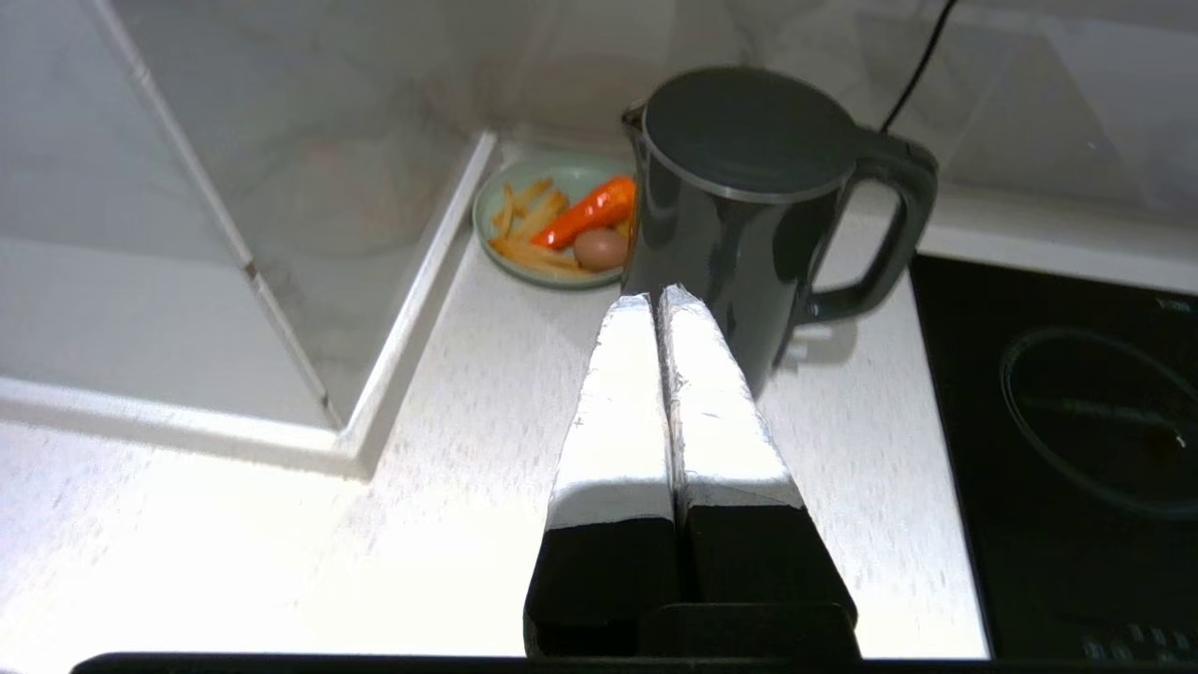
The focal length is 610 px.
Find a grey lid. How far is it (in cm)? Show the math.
Location: (751, 132)
Opposite edges: (645, 108), (854, 160)
Apparent span = sqrt((854 - 645)**2 + (160 - 108)**2) = 215 px
Real span ~ 12.9 cm
Depth = focal length * real span / apparent span = 610 * 12.9 / 215 = 36.6 cm
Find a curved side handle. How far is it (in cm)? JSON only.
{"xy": [896, 162], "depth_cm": 36.2}
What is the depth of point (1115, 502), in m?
0.487
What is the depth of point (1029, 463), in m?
0.504
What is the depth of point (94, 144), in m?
0.254
